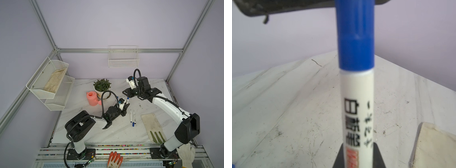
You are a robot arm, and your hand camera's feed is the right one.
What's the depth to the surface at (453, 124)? 318 millimetres
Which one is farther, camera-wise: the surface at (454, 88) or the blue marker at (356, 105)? the surface at (454, 88)
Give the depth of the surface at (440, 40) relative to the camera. 468 millimetres
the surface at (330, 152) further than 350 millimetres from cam no
